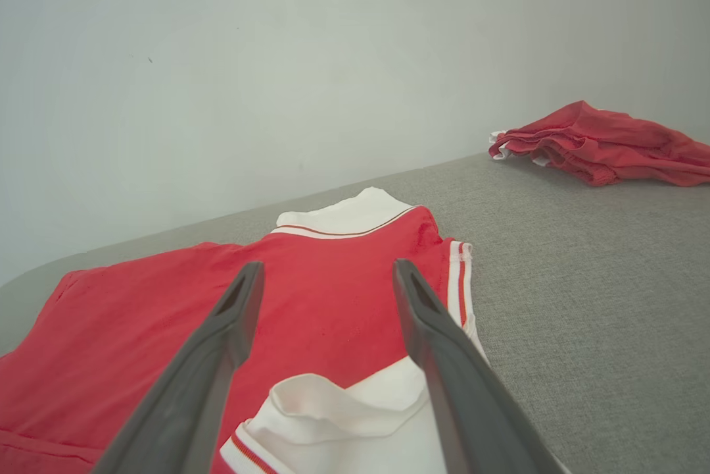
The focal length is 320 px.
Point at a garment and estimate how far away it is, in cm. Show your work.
Pixel: (609, 147)
Edges: (616, 182), (633, 118)
Apparent size = sqrt((633 - 616)^2 + (182 - 118)^2) = 66 px
Actual size: about 5.4 cm
Distance = focal length * actual size / apparent size = 320 * 5.4 / 66 = 26.2 cm
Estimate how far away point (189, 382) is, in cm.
6.7
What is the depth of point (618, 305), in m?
0.190
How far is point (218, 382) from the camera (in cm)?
7.4
